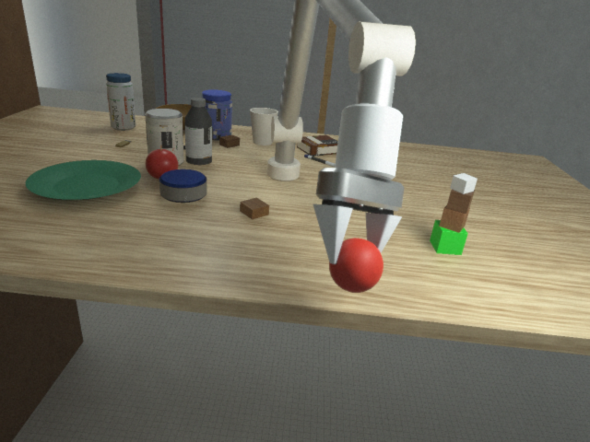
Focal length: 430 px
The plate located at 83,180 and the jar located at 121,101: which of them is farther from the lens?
jar

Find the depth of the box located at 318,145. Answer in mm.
1063

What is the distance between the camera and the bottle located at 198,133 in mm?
919

